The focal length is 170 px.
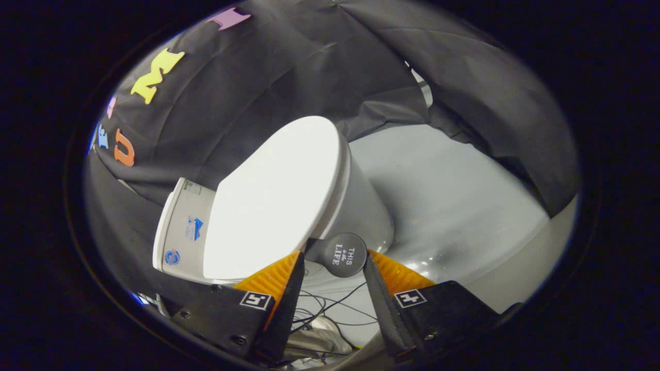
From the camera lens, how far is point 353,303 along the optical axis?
0.416 m

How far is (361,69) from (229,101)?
70.7 cm

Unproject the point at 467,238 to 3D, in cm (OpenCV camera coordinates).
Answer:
(39.9, 17.5, 35.3)

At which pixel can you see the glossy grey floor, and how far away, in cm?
(454, 206), 44.4 cm

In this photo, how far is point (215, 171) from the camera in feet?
3.071

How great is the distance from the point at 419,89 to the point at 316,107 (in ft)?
2.001

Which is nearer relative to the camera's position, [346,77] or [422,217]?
[422,217]

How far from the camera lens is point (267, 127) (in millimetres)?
855

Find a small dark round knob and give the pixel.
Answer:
(344, 255)

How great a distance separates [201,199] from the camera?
449 millimetres

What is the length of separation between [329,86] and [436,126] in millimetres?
611

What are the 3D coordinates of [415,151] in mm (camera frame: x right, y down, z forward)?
(362, -191, 668)

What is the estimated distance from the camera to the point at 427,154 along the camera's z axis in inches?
24.53

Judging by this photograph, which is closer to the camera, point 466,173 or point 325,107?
point 466,173

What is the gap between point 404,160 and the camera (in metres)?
0.673

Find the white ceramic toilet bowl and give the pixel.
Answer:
(368, 208)

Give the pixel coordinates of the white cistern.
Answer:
[183,232]

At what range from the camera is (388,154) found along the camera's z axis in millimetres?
744

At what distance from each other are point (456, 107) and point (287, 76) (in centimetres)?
78.7

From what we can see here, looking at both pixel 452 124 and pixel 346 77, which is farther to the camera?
pixel 346 77

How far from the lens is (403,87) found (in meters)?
0.695
